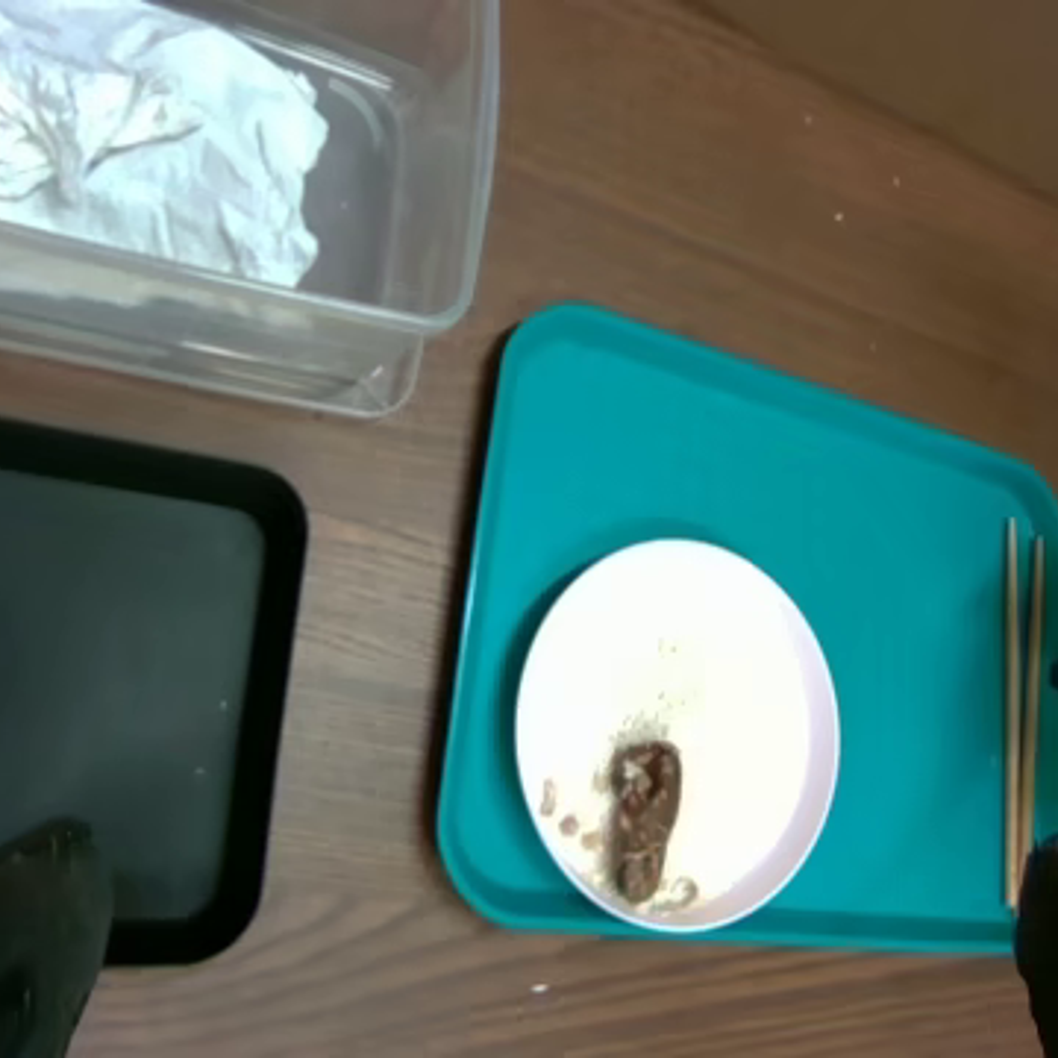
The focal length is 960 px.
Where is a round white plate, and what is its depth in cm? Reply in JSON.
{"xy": [677, 656], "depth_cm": 48.2}
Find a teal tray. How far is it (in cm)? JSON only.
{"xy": [659, 439], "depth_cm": 51.3}
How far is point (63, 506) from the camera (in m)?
0.38
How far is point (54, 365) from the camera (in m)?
0.39
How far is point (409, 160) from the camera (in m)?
0.46
